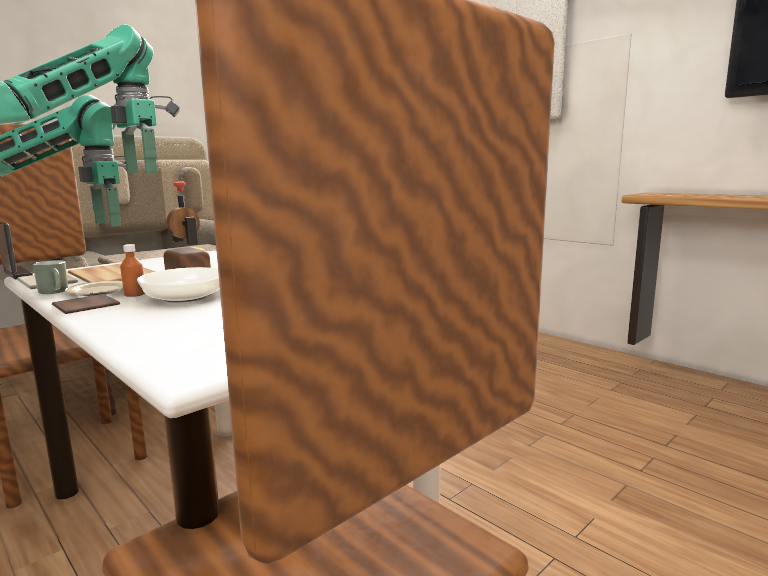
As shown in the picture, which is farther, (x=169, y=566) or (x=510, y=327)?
(x=169, y=566)

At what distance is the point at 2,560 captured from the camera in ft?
4.833

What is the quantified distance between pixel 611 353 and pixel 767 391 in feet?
2.411

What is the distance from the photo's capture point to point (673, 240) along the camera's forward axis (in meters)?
2.728

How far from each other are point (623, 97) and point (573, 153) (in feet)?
1.249

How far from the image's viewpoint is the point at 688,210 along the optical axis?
2.655 metres

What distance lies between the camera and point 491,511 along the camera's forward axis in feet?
5.422

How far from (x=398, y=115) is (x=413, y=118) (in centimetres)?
1.9

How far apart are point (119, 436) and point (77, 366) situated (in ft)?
3.265

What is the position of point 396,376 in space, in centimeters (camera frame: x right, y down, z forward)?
(1.2, 8.6, 51.3)

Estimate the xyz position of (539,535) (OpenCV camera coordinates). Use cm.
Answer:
(45.3, 72.2, 154.4)

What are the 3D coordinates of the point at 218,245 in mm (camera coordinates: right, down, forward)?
(-123, -32, 395)

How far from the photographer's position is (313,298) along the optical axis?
428 millimetres

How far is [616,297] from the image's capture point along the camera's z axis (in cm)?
299.3

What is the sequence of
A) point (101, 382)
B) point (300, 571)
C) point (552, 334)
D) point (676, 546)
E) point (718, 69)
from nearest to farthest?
point (300, 571)
point (676, 546)
point (101, 382)
point (718, 69)
point (552, 334)

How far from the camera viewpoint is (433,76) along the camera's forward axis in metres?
0.484

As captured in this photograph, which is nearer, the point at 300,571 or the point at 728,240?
the point at 300,571

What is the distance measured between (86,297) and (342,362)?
110.3 centimetres

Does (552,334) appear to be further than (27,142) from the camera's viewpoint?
Yes

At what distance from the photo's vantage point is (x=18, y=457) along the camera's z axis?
6.558 feet

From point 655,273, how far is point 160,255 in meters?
2.556

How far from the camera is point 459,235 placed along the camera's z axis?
54.7cm

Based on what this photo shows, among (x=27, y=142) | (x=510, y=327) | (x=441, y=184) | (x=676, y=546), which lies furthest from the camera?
(x=676, y=546)
